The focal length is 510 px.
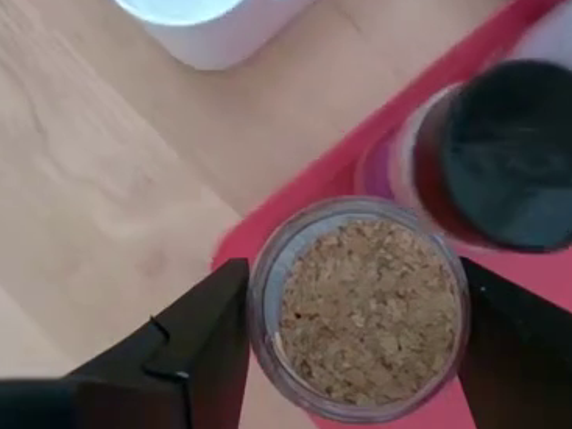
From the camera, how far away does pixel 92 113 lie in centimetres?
21.8

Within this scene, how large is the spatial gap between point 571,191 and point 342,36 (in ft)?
0.457

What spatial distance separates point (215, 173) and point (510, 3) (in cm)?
13.1

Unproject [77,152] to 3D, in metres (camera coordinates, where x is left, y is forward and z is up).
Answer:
(0.090, 0.217, 0.027)

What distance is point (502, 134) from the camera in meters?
0.110

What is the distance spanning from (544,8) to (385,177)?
3.33 inches

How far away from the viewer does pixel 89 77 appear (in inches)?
8.55

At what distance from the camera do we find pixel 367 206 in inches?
3.43

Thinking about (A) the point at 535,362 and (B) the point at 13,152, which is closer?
(A) the point at 535,362

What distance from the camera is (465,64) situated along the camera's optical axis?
16.4 centimetres

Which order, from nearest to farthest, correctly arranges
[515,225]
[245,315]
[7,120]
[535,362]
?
[535,362]
[245,315]
[515,225]
[7,120]

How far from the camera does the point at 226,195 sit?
8.67 inches

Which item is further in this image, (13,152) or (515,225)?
(13,152)

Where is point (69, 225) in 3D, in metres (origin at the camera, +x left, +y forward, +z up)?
(0.093, 0.218, -0.005)

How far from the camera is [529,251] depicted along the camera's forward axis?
11.3 cm

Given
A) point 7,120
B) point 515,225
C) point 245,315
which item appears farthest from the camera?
point 7,120

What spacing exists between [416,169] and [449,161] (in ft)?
0.054

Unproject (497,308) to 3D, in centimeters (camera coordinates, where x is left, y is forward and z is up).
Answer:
(-3.4, 7.9, -1.5)

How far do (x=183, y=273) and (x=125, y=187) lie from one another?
45 millimetres

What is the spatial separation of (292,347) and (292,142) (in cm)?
14.9

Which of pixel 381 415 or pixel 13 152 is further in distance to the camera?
pixel 13 152

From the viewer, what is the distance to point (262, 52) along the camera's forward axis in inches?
8.67

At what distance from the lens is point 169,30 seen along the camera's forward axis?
0.478ft
